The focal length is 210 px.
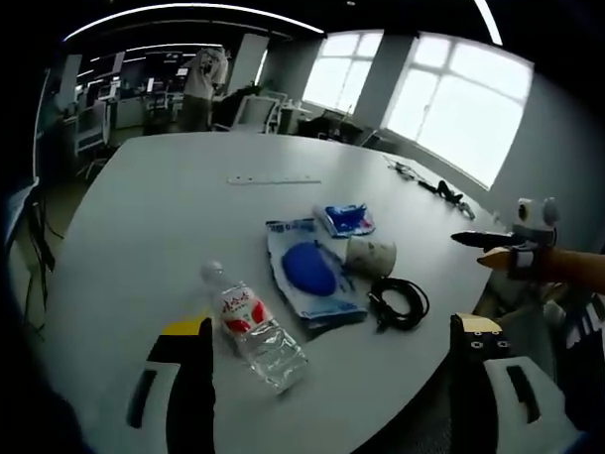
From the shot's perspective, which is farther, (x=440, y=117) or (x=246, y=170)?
(x=440, y=117)

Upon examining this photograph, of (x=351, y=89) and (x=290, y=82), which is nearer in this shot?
(x=351, y=89)

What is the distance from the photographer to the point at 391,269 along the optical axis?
1.061ft

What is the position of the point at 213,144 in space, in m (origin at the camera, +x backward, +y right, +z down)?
(-0.750, -0.365, -0.331)

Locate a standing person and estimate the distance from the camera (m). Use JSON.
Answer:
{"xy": [201, 79], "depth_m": 1.823}

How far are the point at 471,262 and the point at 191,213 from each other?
2.533 ft

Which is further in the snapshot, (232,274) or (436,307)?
(436,307)

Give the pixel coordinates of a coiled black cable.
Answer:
(399, 301)

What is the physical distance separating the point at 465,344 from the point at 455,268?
524mm

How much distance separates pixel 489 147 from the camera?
1453 mm

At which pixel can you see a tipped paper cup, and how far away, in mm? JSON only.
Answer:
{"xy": [373, 255], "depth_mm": 332}

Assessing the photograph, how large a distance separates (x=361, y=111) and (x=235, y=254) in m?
3.264

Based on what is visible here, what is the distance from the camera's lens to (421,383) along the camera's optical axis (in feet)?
0.639

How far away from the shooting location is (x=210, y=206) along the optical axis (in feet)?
1.370

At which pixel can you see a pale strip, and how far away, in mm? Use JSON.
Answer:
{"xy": [274, 180], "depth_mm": 588}

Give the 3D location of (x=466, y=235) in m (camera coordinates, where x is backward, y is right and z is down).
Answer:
(-0.287, 0.287, 0.014)

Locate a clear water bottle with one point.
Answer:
(254,327)

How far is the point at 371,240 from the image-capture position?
0.350 meters

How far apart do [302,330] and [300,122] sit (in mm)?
3048

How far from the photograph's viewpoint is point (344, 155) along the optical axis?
41.60 inches

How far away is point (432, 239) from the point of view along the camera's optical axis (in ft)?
1.783

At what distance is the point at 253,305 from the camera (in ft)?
0.671

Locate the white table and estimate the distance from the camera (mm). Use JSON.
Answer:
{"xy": [165, 235], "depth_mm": 317}
